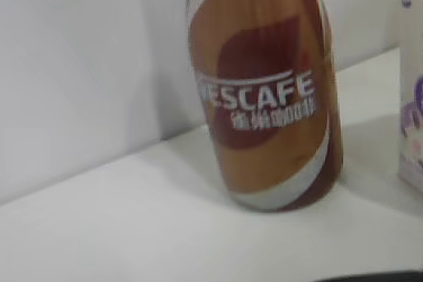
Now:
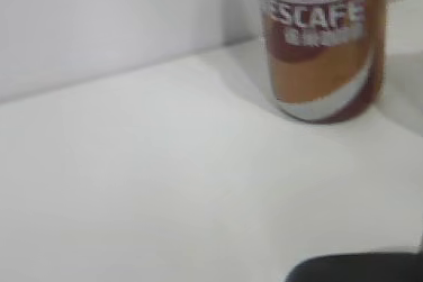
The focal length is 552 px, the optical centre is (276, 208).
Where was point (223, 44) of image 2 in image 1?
[161, 139]
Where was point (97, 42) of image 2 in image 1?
[19, 155]
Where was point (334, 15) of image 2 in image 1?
[283, 92]
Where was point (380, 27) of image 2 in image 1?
[332, 100]
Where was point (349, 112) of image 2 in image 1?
[312, 194]
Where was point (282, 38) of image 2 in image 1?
[229, 124]
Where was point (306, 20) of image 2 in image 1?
[253, 102]
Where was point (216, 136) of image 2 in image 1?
[167, 240]
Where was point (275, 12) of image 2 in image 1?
[216, 98]
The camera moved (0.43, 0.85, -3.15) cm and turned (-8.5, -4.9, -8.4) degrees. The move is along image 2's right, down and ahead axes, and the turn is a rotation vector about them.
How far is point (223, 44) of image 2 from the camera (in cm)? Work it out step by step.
Same point in image 1: (161, 139)
Lens distortion: small
Without the rotation = (161, 139) rotated by (8.5, 4.9, 8.4) degrees = (224, 42)
Shift in y = 42 - 44 = -2 px, too small to triangulate
Depth ≈ 33.3 cm
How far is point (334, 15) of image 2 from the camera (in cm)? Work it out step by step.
Same point in image 1: (283, 92)
Lens distortion: small
Without the rotation = (283, 92) rotated by (8.5, 4.9, 8.4) degrees = (356, 8)
Shift in x = 356 - 334 = 22 px
Pixels from centre = 356 - 276 = 80 px
Depth = (focal length · move right - pixels from centre · move ahead) / shift = (552 · 0.43 - 80 · (-3.15)) / 22 = (237.36 - (-252)) / 22 = 489.36 / 22 = 22.2 cm
